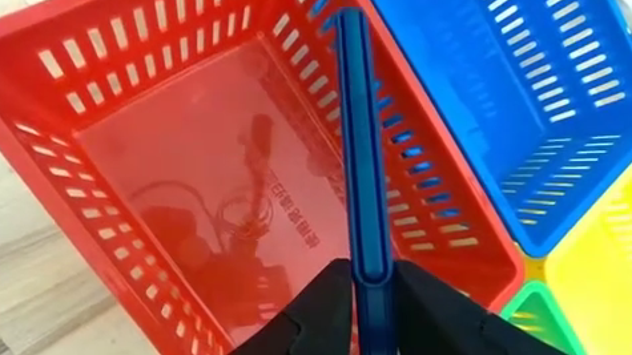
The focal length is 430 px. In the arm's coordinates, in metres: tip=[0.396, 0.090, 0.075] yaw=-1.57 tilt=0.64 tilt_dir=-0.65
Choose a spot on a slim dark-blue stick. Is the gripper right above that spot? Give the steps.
Slim dark-blue stick: pixel (358, 137)
Going straight down, the gripper lands at: (285, 279)
Offset right in the image: about -0.008 m (measured parallel to the ground, though from here the point appears right of the landing spot)
Offset up in the image: about 0.035 m
Image right, in the arm's axes = (cos(yaw), sin(yaw)) = (cos(-1.57), sin(-1.57)) = (0.001, -1.000)
Image up, in the arm's axes = (-sin(yaw), cos(yaw)) = (1.000, 0.001)
Move = offset right * image right + offset up * image up = -0.008 * (0.001, -1.000) + 0.035 * (1.000, 0.001) = (0.035, 0.008) m
Target = tip + move = (0.396, 0.090) + (0.035, 0.008) = (0.431, 0.098) m
Distance to move = sqrt(0.035^2 + 0.008^2) = 0.036 m
Lined up (within 0.02 m)? 0.036 >= 0.02, so no
